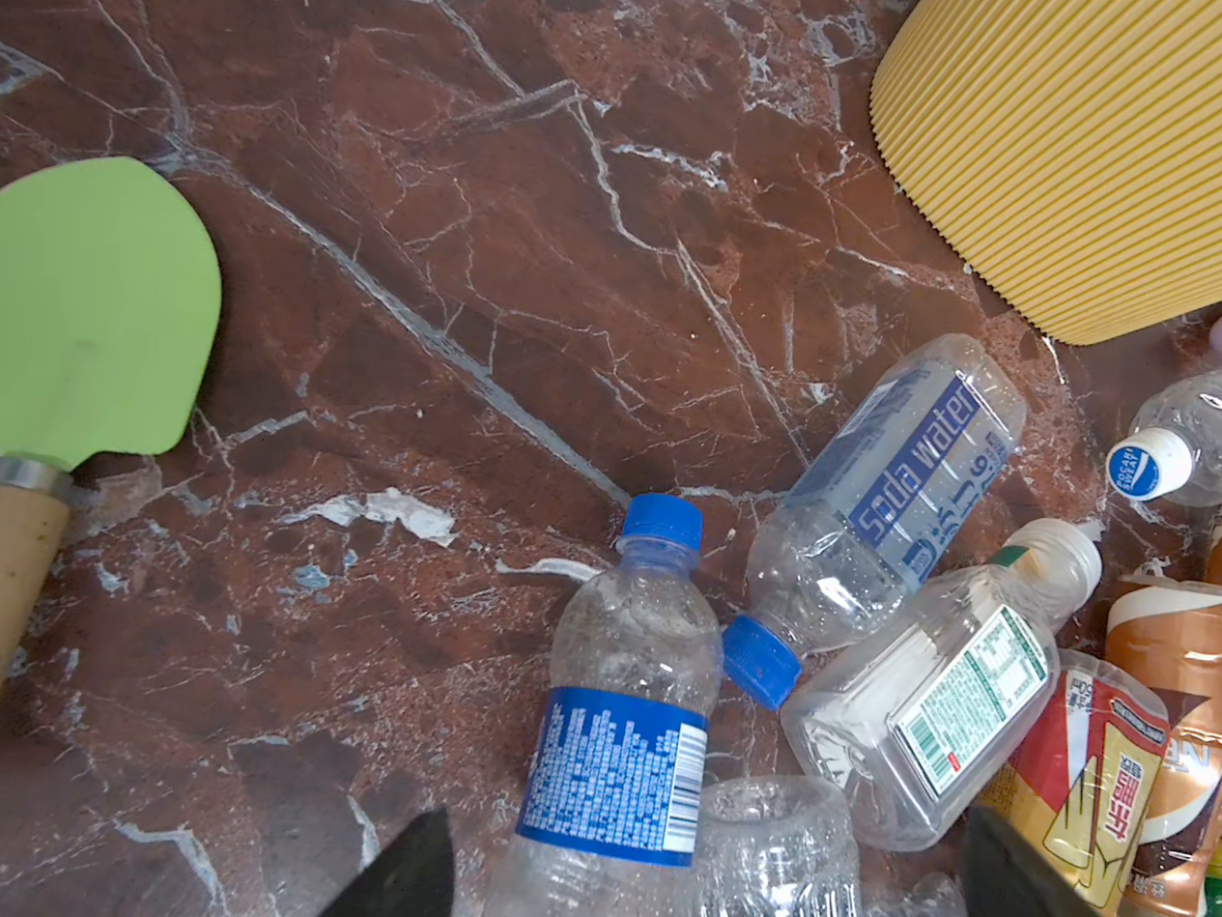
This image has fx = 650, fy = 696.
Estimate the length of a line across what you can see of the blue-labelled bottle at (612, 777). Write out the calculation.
Actual size ≈ 5.2 cm
Edge pixels: (534, 759), (699, 798)
Size in pixels = √((699 − 534)² + (798 − 759)²) = 170 px
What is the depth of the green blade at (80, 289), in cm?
20.5
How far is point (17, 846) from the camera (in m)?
0.190
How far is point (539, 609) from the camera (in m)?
0.250
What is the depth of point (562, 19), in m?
0.296
